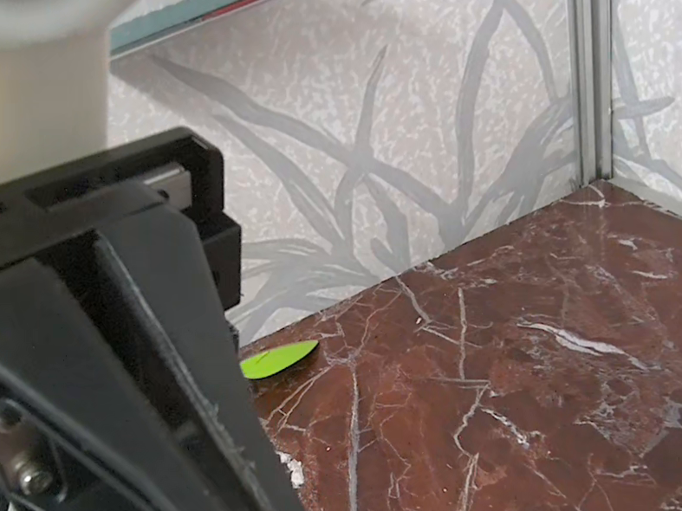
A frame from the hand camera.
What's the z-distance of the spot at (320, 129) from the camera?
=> 71.0cm or so.
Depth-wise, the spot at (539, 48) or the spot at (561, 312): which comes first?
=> The spot at (561, 312) is closer.
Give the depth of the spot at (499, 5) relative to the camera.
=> I'd estimate 72.1cm.
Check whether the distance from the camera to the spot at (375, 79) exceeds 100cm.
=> no
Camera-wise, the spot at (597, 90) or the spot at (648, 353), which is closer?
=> Looks like the spot at (648, 353).
